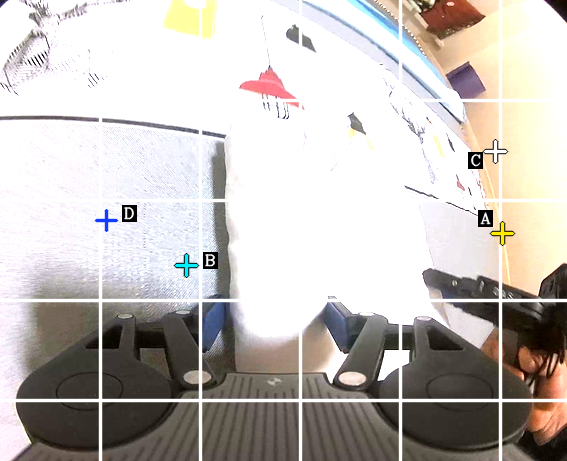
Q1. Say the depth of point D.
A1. around 132 millimeters

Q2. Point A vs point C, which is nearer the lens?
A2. point A

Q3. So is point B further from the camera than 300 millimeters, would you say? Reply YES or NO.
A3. NO

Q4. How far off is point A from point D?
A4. around 1296 millimeters

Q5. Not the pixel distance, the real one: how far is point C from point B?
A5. around 1666 millimeters

